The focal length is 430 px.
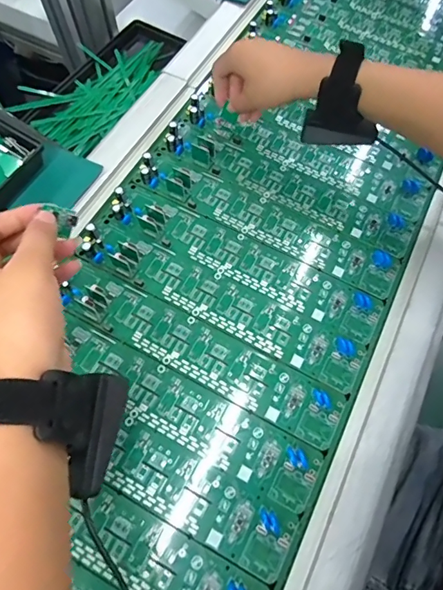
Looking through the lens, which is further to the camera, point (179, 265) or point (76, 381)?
point (179, 265)

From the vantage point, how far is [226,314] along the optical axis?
0.400 m

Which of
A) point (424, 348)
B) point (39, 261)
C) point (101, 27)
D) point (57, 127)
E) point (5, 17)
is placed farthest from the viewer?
point (5, 17)

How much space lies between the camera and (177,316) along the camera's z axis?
40.0cm

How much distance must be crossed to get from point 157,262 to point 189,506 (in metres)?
0.209

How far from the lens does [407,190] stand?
17.83 inches

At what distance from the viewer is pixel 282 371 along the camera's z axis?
0.378 m

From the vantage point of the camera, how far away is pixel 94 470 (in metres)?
0.273

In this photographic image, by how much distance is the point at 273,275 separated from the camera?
0.413 m

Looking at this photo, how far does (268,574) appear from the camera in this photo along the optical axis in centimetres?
32.5

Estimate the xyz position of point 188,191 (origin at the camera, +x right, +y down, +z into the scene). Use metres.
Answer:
(-0.035, -0.109, 0.450)

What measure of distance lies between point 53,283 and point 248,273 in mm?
198

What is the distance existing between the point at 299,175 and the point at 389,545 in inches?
15.61

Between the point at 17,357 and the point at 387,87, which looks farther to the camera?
the point at 387,87

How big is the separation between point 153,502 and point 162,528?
0.061ft

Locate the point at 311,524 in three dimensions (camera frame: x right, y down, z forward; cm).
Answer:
(6.8, 17.2, 33.7)

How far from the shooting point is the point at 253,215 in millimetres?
439

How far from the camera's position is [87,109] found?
0.605 meters

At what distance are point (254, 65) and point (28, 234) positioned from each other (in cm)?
26.7

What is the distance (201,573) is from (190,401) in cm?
11.9

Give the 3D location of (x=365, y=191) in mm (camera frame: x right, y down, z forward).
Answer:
(156, -113, 453)

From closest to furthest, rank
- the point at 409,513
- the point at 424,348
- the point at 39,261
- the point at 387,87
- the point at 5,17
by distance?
the point at 39,261 < the point at 387,87 < the point at 424,348 < the point at 409,513 < the point at 5,17

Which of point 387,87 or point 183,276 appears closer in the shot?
point 387,87
